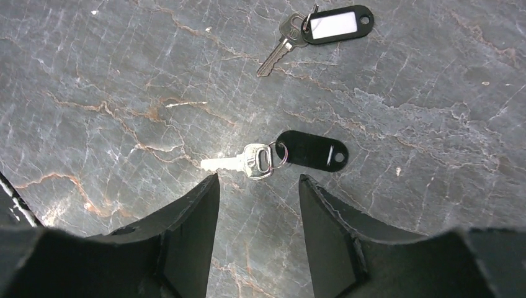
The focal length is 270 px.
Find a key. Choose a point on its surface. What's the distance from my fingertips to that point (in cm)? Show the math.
Where the fingertips would meet: at (258, 180), depth: about 15.0 cm
Key: at (245, 162), depth: about 19.0 cm
Ahead = object depth - fingertip depth = 19.0 - 15.0 = 4.0 cm
Right of the fingertips: about -1.0 cm
Down from the fingertips: about -0.8 cm
Total distance = sqrt(ahead^2 + right^2 + down^2) = sqrt(4.0^2 + (-1.0)^2 + (-0.8)^2) = 4.2 cm
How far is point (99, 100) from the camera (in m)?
0.218
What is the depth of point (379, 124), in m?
0.175
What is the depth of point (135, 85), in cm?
21.2
